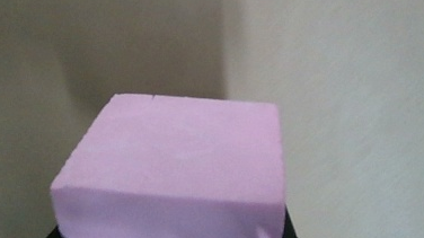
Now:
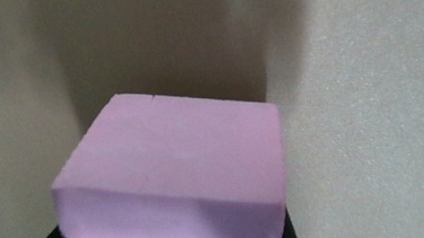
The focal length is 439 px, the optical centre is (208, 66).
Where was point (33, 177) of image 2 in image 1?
[25, 85]
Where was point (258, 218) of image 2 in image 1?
moved
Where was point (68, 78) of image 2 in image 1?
out of view
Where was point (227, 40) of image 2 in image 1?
out of view
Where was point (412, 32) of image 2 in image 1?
out of view
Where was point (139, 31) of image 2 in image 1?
out of view
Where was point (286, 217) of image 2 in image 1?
on the gripper
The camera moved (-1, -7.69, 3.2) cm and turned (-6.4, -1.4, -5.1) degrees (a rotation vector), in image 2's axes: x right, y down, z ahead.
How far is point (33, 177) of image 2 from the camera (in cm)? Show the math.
Same point in image 1: (25, 85)
Lens distortion: small
Without the rotation = (25, 85) rotated by (6.4, 1.4, 5.1) degrees = (38, 20)
Parallax in y = 20 − 177 = -157 px
Pixels from centre = 20 − 66 = -46 px
Depth = (focal length × move down − pixels from centre × move ahead) ÷ parallax = (439 × (-7.69) − (-46) × 3.2) ÷ (-157) = (-3375.91 − (-147.2)) ÷ (-157) = -3228.71 ÷ (-157) = 20.6 cm
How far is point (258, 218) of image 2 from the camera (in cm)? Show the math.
Same point in image 1: it moved, so can't triangulate
Depth ≈ 11.3 cm
